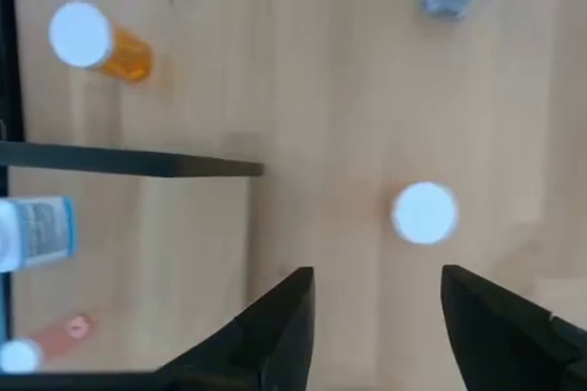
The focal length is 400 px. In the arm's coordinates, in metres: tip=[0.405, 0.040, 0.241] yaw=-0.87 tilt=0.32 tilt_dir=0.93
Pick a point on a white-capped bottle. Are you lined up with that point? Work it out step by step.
White-capped bottle: pixel (423, 212)
Where the gripper would land: (374, 229)
Gap right in the picture ≈ 0.035 m
Gap up in the picture ≈ 0.018 m
Picture right, in the arm's axes = (cos(yaw), sin(yaw)) = (cos(-0.87), sin(-0.87)) = (0.645, -0.764)
Picture up, in the arm's axes = (-sin(yaw), cos(yaw)) = (0.764, 0.645)
Move = gap right × picture right + gap up × picture up = 0.035 × (0.645, -0.764) + 0.018 × (0.764, 0.645) = (0.036, -0.015) m
New position = tip + move = (0.405, 0.040) + (0.036, -0.015) = (0.441, 0.025) m
Distance to move = √(0.036² + (-0.015)²) = 0.039 m
Lined up (within 0.02 m)? 0.039 ≥ 0.02, so no
